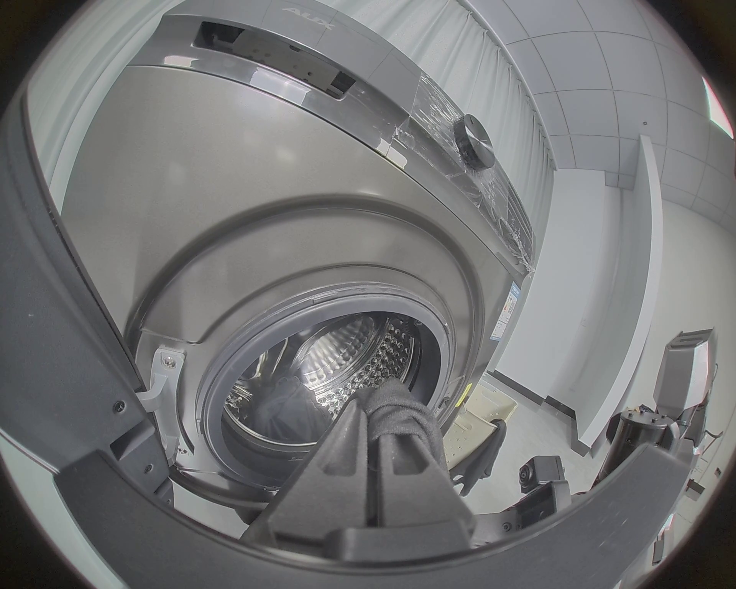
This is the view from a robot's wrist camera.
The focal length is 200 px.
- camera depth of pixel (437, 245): 18.8 cm.
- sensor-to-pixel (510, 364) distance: 190.5 cm.
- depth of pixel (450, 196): 16.5 cm.
